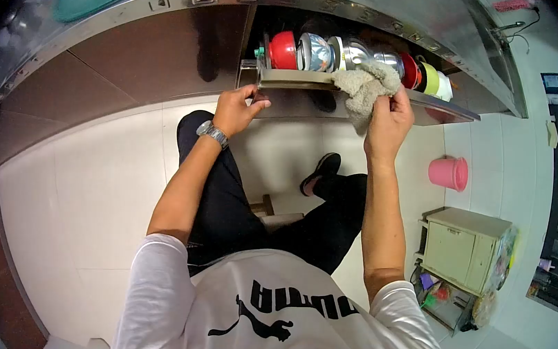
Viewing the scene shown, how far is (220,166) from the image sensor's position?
0.46m

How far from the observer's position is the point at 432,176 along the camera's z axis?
1304 mm

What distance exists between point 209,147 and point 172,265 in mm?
223

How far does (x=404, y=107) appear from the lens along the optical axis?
0.825 feet

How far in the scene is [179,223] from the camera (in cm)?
32.6

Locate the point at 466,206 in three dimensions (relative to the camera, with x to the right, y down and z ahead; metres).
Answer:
(1.534, 0.210, 1.219)

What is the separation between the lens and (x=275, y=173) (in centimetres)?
104.6

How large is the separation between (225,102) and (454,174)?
1.53 m

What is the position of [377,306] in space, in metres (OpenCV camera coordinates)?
(0.165, 0.215, 0.275)

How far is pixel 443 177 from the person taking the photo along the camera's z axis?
47.93 inches

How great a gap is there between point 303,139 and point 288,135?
3.07 inches

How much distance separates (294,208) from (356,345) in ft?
2.59

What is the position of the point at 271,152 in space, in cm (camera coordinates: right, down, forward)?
(-3.7, -10.7, 104.4)

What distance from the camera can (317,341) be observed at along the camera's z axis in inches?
7.62

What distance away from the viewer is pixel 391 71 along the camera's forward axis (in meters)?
0.24

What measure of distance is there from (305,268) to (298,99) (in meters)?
0.93

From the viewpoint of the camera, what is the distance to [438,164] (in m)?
1.25

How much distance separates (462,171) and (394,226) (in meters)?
1.43
